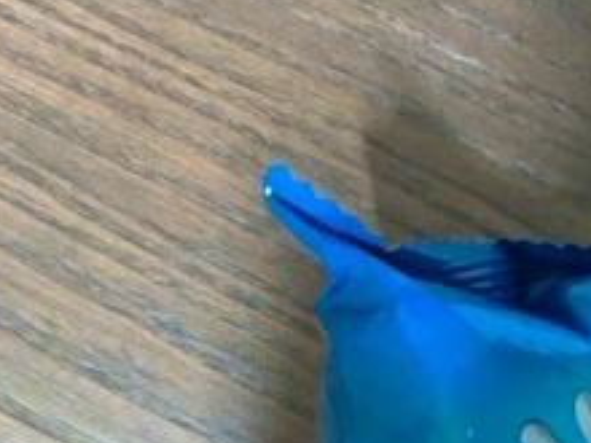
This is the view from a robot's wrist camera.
Which one is less deep in the scene, the spot at pixel column 253, row 119 or the spot at pixel column 444, row 401? Answer: the spot at pixel column 444, row 401
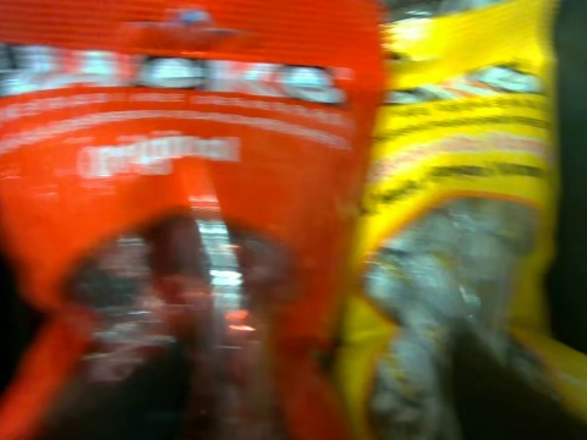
Which one is less deep in the scene, the spot at pixel column 285, row 224 or the spot at pixel column 387, row 315? Answer: the spot at pixel column 285, row 224
